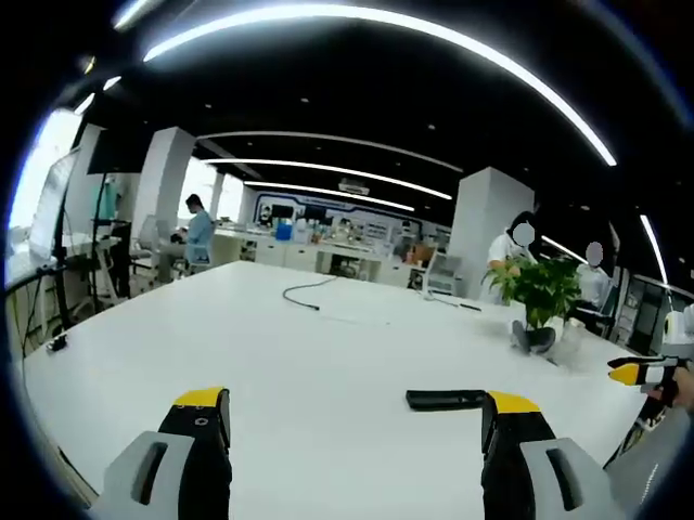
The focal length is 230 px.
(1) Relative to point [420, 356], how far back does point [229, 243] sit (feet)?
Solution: Close to 7.9 feet.
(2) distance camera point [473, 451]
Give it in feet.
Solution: Roughly 0.7 feet.
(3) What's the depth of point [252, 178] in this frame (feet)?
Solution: It's roughly 14.7 feet from the lens.
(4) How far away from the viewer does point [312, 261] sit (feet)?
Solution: 8.7 feet from the camera.
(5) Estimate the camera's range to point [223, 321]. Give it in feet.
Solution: Looks like 1.4 feet.
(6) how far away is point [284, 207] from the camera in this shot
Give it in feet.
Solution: About 15.4 feet.
